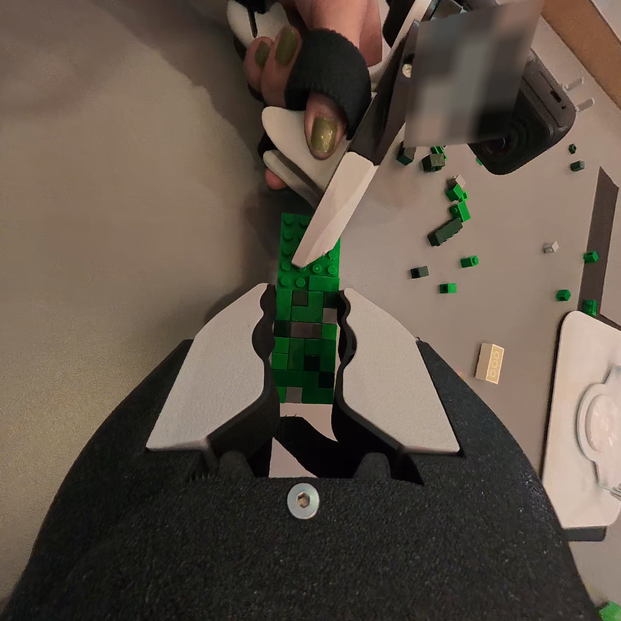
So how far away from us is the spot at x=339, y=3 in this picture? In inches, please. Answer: roughly 4.3 inches
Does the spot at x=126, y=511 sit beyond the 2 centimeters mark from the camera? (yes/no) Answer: yes
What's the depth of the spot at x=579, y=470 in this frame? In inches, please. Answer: roughly 11.9 inches
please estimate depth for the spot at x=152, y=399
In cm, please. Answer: roughly 7.1 centimeters
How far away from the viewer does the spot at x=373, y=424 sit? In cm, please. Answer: roughly 6.7 centimeters
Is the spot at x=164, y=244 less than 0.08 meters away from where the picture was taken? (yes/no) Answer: no
